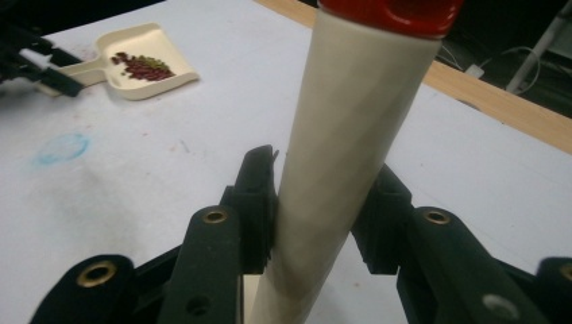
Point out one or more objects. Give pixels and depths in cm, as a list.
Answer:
- cream handle (351, 135): 6.2 cm

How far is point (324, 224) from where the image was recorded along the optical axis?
0.255ft

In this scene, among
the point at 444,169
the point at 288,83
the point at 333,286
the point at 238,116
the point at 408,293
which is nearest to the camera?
the point at 408,293

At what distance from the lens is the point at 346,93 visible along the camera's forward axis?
58mm

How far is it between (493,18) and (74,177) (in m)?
1.840

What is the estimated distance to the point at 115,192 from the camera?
10.91 inches

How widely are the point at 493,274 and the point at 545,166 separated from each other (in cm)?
32.4

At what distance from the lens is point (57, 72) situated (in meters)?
0.341

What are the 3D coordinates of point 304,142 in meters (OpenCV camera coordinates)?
(0.004, -0.004, 0.068)

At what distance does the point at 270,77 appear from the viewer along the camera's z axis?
0.395 m

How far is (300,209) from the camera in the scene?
7.7 cm

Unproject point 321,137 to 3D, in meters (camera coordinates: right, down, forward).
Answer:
(0.008, -0.005, 0.064)

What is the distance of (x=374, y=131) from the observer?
0.062 m

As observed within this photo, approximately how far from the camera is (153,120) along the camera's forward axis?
34.3cm

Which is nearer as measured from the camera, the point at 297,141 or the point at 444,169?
the point at 297,141

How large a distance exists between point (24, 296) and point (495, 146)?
1.449 ft

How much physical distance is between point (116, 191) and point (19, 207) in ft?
0.279

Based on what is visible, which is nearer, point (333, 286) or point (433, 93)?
point (333, 286)
